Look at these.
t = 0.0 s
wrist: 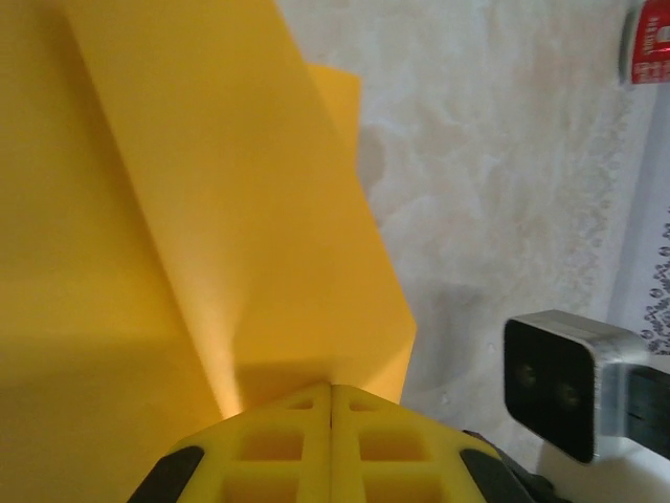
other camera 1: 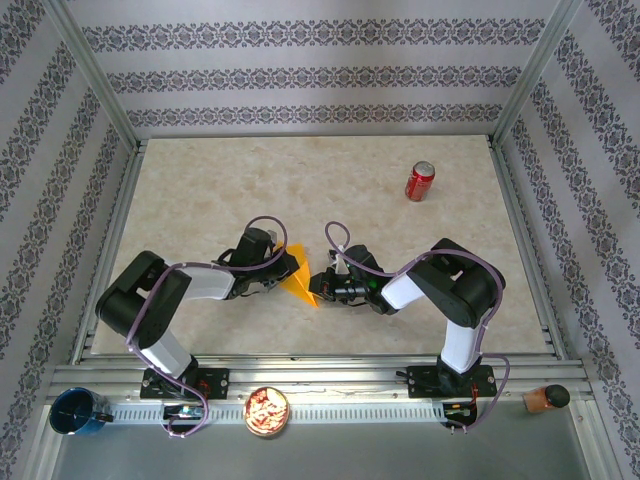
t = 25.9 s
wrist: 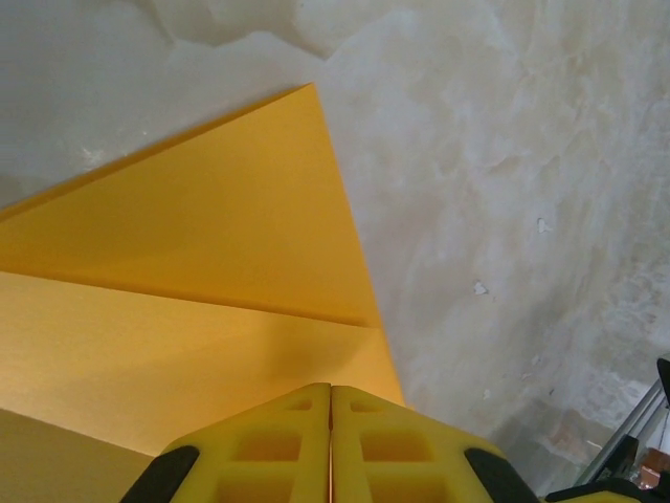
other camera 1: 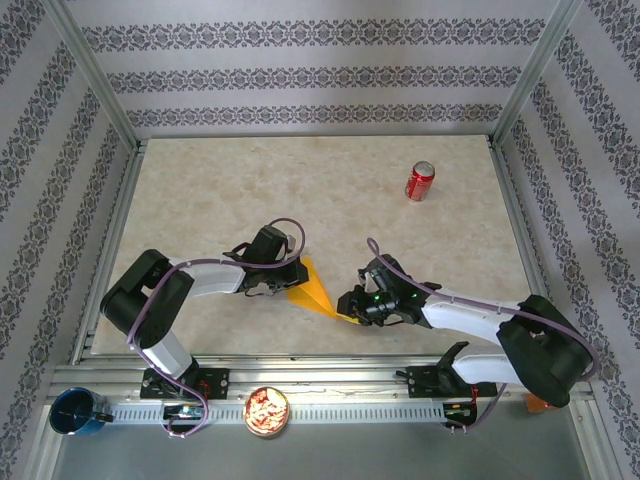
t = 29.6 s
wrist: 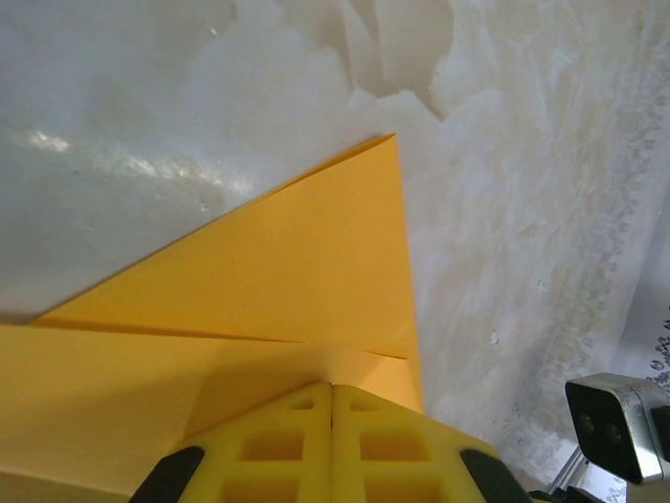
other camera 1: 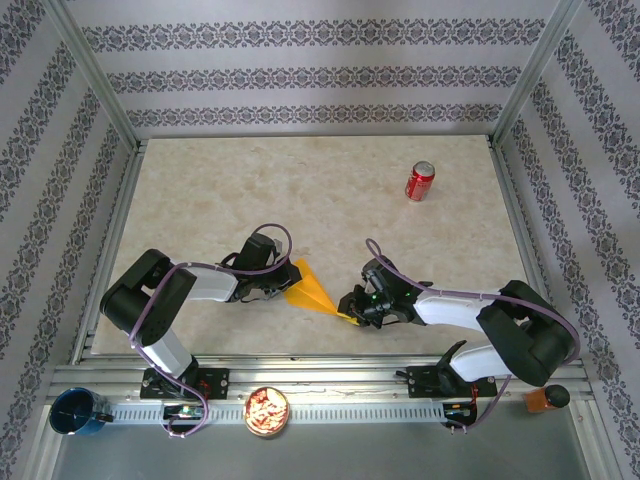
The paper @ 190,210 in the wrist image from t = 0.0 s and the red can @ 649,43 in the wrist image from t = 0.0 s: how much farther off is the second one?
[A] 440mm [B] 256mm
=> B
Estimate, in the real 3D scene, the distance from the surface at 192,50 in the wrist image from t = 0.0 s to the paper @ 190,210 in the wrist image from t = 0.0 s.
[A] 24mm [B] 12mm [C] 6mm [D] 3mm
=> A
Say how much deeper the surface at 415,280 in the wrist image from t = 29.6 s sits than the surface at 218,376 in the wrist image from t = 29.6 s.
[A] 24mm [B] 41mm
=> B
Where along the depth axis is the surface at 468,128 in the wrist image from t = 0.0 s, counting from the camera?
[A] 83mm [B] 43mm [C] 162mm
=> C
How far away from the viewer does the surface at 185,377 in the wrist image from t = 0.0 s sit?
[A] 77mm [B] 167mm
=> A
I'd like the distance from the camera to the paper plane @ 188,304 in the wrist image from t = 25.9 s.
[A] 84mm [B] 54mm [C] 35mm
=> A
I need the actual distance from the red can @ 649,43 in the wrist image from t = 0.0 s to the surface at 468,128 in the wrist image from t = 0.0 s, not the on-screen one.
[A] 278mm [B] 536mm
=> A
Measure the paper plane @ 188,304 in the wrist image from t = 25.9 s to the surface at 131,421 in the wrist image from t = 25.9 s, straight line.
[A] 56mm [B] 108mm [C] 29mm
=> C
